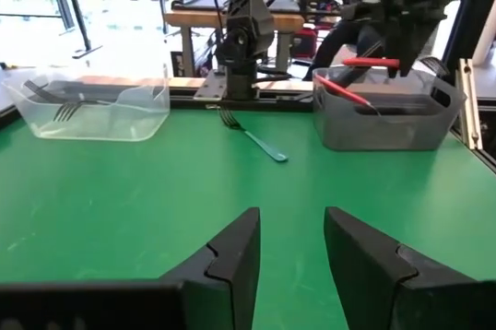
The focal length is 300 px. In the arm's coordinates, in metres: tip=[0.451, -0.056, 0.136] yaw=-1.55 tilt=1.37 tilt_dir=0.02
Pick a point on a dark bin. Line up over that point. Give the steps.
Dark bin: pixel (387, 124)
Going straight down, the gripper lands: below the image
Error right in the image ≈ 0.158 m
Error up in the image ≈ 0.297 m
Image right, in the arm's axes = (cos(yaw), sin(yaw)) = (cos(-1.55), sin(-1.55)) = (0.021, -1.000)
Image up, in the arm's axes = (-sin(yaw), cos(yaw)) = (1.000, 0.021)
Move = error right × image right + error up × image up = 0.158 × (0.021, -1.000) + 0.297 × (1.000, 0.021) = (0.300, -0.152) m
New position = tip + move = (0.451, -0.056) + (0.300, -0.152) = (0.751, -0.208) m
Distance to move = √(0.300² + (-0.152)²) = 0.336 m
Lined up before moving (within 0.02 m)? 0.336 ≥ 0.02, so no
